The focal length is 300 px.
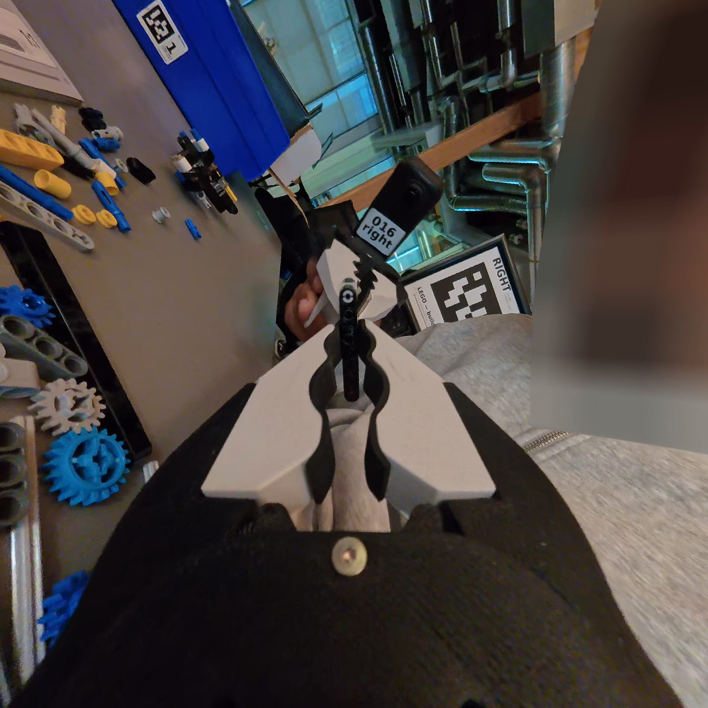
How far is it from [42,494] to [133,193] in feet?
0.580

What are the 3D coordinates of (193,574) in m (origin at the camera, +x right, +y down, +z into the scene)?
(-0.026, 0.036, 0.048)

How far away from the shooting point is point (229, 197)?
0.290 m

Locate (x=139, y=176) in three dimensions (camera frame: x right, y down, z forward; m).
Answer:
(-0.137, -0.113, 0.190)

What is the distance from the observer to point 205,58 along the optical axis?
1.069 ft

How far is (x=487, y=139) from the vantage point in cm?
254.7

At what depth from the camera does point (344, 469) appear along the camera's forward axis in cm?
23.5

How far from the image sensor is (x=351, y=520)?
20.0 cm

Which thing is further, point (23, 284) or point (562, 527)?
point (23, 284)

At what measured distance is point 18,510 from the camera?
0.217 ft

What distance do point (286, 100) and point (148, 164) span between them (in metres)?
0.270

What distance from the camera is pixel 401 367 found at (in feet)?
0.335

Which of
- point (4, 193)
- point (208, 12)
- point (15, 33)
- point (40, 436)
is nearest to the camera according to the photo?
point (40, 436)

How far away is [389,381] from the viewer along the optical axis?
0.096m

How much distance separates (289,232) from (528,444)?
2235 millimetres

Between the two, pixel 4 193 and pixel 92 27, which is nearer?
pixel 4 193

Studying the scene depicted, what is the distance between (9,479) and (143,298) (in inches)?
3.89

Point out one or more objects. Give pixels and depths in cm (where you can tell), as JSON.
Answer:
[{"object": "thin black lego beam", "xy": [349, 344], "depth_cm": 13.3}, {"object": "small black sub-assembly", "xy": [205, 176]}, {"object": "grey table", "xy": [184, 306], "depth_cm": 17.6}, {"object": "blue bin", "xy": [214, 88], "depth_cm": 34.1}]
